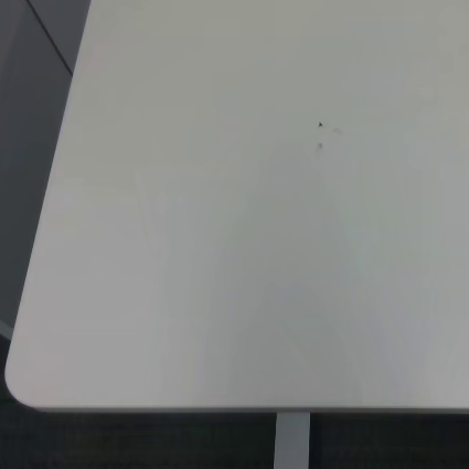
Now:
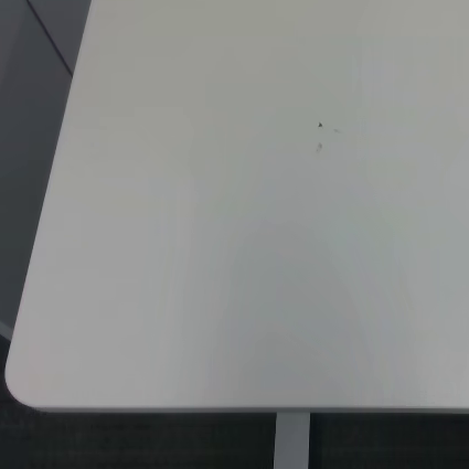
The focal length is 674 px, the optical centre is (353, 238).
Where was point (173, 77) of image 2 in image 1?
[173, 77]
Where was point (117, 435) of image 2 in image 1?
[117, 435]
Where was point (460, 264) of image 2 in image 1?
[460, 264]
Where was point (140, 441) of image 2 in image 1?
[140, 441]
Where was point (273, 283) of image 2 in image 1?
[272, 282]
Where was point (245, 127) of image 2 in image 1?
[245, 127]
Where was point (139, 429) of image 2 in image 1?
[139, 429]
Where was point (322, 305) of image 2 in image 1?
[322, 305]
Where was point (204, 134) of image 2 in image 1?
[204, 133]
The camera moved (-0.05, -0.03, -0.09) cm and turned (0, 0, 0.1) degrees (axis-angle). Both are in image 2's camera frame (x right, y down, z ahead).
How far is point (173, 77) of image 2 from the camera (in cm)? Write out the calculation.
Match in image 1: (173, 77)
Lens distortion: small
With the camera's turn undone = (173, 77) rotated by (0, 0, -0.1) degrees = (173, 77)
Disparity in x = 173 - 173 = 0 px, too small to triangulate
Estimated depth ~ 58.7 cm
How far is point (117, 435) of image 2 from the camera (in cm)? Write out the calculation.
Match in image 1: (117, 435)
Lens distortion: small
With the camera's turn undone = (117, 435) rotated by (0, 0, -0.1) degrees = (117, 435)
Disparity in x = 117 - 117 = 0 px, too small to triangulate
Estimated depth ~ 128.9 cm
